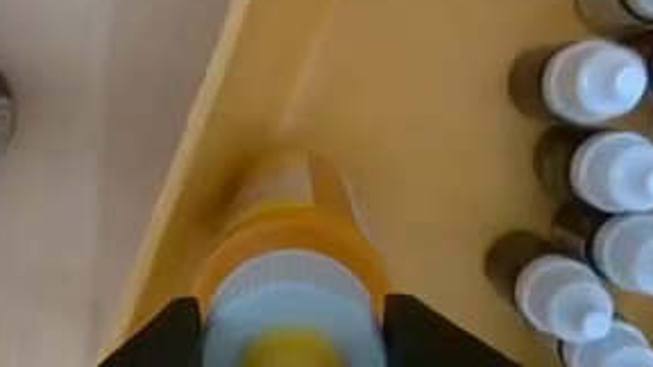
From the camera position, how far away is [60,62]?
0.191m

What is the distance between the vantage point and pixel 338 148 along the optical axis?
19.8 cm

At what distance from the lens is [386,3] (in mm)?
194

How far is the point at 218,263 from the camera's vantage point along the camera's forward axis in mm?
108

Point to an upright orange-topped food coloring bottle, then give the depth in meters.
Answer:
(286, 354), 0.092 meters

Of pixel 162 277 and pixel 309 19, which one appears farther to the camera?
pixel 309 19

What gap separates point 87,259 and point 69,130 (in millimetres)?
36

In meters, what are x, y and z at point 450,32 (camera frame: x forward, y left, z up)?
(0.196, -0.031, 0.039)

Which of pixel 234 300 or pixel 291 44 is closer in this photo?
pixel 234 300

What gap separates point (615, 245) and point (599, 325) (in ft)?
0.062

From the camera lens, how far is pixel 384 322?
0.326 feet

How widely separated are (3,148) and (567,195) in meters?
0.148

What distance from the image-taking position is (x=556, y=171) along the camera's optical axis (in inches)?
7.46

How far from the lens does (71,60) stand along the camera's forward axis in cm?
19.1

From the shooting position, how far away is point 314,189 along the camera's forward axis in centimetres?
13.3

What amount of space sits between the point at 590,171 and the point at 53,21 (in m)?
0.138

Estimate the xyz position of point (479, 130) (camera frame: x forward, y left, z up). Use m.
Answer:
(0.200, -0.039, 0.014)

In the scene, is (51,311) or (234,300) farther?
(51,311)
